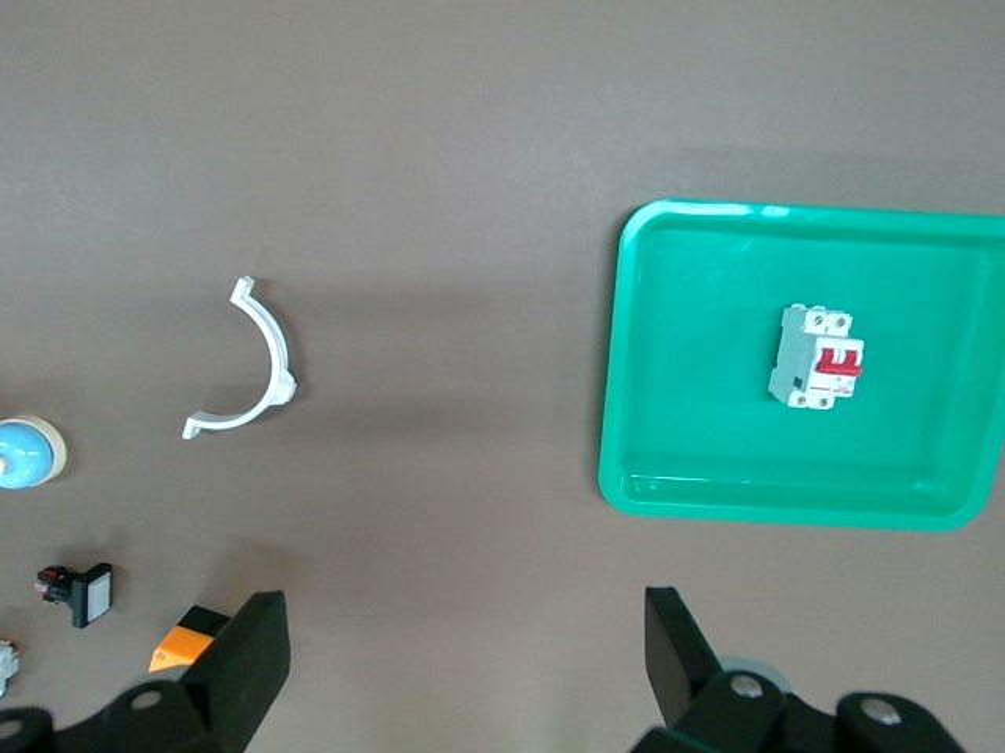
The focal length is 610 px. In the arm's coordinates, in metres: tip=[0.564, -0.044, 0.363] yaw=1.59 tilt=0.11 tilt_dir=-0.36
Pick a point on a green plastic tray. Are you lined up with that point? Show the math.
Green plastic tray: at (699, 443)
Where the gripper would land: (506, 355)
Gap right in the image ≈ 0.168 m
Gap up in the image ≈ -0.080 m
Image right, in the arm's axes = (cos(yaw), sin(yaw)) = (cos(1.59), sin(1.59)) = (-0.019, 1.000)
Image up, in the arm's axes = (-sin(yaw), cos(yaw)) = (-1.000, -0.019)
Move = gap right · image right + gap up · image up = 0.168 · (-0.019, 1.000) + (-0.080) · (-1.000, -0.019) = (0.077, 0.170) m
Goal = tip + move = (0.564, -0.044) + (0.077, 0.170) = (0.641, 0.126) m
Length of the move = √(0.077² + 0.170²) = 0.187 m
Lined up (within 0.02 m)? 0.187 ≥ 0.02, so no
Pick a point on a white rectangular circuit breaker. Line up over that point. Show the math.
White rectangular circuit breaker: at (818, 367)
Where the gripper would land: (506, 355)
Gap right in the image ≈ 0.231 m
Gap up in the image ≈ 0.002 m
Image right, in the arm's axes = (cos(yaw), sin(yaw)) = (cos(1.59), sin(1.59)) = (-0.019, 1.000)
Image up, in the arm's axes = (-sin(yaw), cos(yaw)) = (-1.000, -0.019)
Move = gap right · image right + gap up · image up = 0.231 · (-0.019, 1.000) + 0.002 · (-1.000, -0.019) = (-0.006, 0.231) m
Goal = tip + move = (0.564, -0.044) + (-0.006, 0.231) = (0.558, 0.187) m
Length of the move = √((-0.006)² + 0.231²) = 0.231 m
Lined up before moving (within 0.02 m)? 0.231 ≥ 0.02, so no
